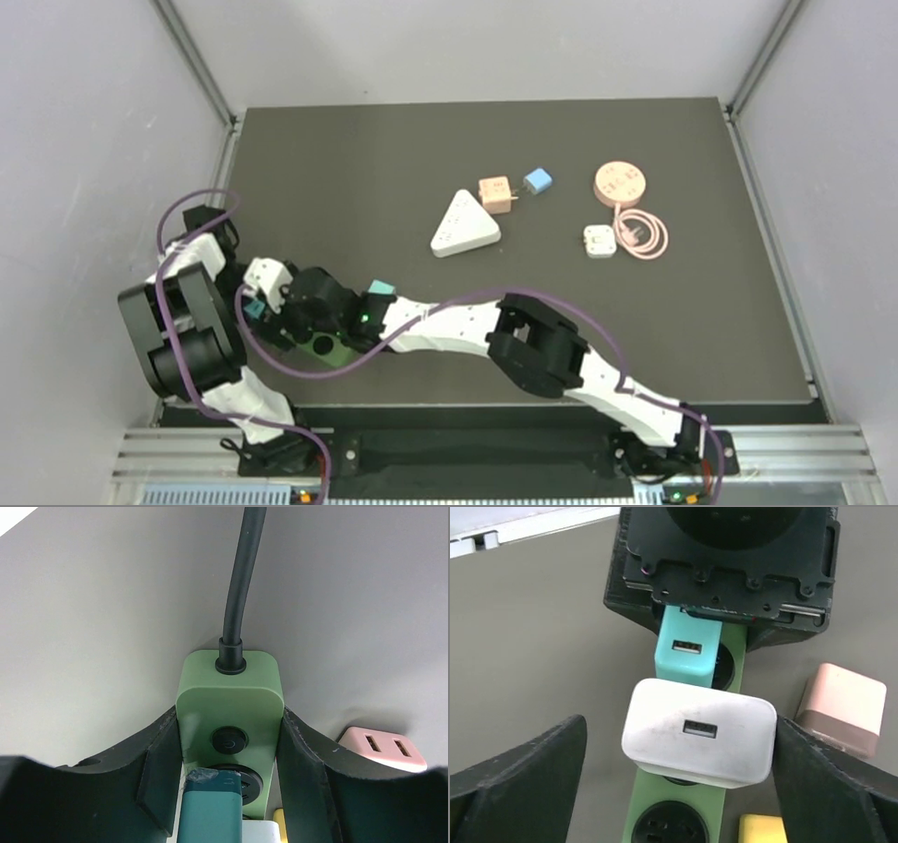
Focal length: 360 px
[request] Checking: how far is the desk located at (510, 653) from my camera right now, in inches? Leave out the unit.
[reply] 9.3
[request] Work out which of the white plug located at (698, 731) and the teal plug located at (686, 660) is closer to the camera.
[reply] white plug
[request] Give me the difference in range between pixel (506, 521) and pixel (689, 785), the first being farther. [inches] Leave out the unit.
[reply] 5.0
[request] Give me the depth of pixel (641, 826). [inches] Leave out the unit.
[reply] 6.6
